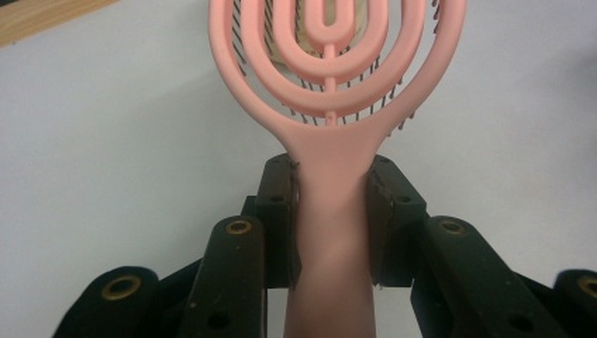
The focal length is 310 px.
depth of the spot at (x=479, y=121) (m) = 0.22
the spot at (x=209, y=230) ↔ the spot at (x=359, y=204) distance (m) = 0.14
the spot at (x=209, y=230) distance from lens (m) = 0.19
